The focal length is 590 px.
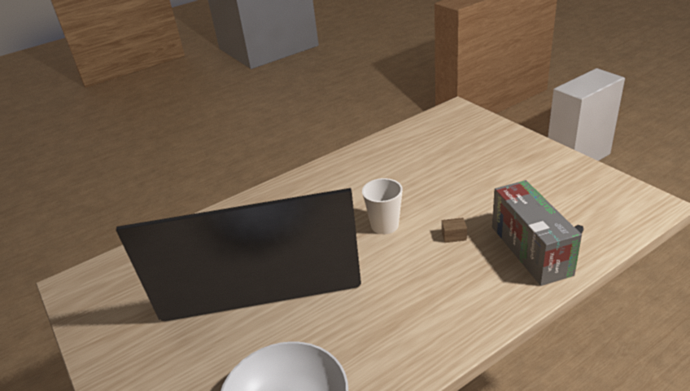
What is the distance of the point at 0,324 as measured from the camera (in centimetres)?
211.5

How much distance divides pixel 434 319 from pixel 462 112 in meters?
0.68

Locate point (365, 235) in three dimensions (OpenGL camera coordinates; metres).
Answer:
(0.039, -0.076, -1.106)

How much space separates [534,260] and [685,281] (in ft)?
4.30

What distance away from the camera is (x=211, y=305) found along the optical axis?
967 mm

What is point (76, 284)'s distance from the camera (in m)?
1.07

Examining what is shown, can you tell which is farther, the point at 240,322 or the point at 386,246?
the point at 386,246

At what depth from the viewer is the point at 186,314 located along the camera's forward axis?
971mm

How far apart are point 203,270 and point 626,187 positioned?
814mm

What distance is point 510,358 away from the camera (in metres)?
1.78

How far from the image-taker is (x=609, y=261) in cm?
98.9

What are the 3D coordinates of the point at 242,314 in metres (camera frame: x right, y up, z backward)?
(-0.169, -0.197, -0.973)

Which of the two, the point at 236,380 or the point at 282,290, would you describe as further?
the point at 282,290

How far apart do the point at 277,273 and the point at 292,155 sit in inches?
76.55

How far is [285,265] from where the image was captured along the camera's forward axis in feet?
3.06

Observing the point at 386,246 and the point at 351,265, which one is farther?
the point at 386,246

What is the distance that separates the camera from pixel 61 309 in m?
1.02
